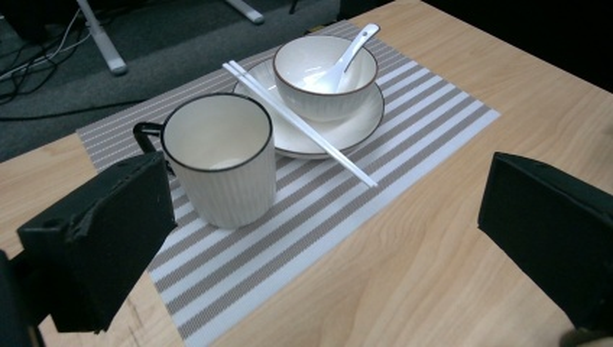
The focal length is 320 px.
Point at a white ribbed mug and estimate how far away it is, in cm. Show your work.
Position in the image: (216, 132)
Endpoints: (191, 100), (245, 225)
Size in pixels = √((245 - 191)² + (225 - 100)²) = 136 px
Real size ≈ 12.1 cm
Distance = focal length · real size / size in pixels = 320 · 12.1 / 136 = 28.5 cm
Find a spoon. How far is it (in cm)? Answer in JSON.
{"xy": [326, 83], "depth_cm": 37.6}
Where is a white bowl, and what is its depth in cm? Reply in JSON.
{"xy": [307, 55], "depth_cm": 38.2}
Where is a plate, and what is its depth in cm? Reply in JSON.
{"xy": [347, 132], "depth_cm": 37.0}
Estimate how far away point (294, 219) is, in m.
0.314
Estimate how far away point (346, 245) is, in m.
0.300
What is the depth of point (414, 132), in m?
0.392
